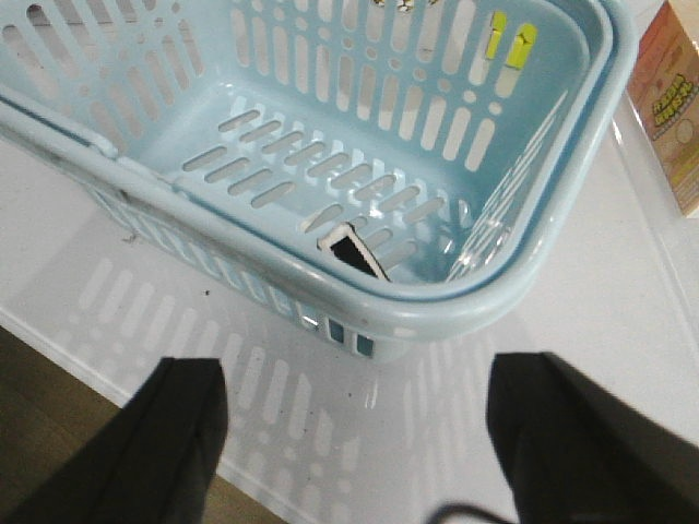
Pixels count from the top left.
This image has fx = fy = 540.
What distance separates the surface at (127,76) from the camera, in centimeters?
38.5 centimeters
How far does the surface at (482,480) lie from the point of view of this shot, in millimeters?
340 millimeters
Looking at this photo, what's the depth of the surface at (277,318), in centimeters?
38.3 centimeters
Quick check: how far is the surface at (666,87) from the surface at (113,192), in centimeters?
42.5 centimeters
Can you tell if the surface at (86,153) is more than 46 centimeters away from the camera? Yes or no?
no
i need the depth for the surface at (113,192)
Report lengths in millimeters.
221 millimeters
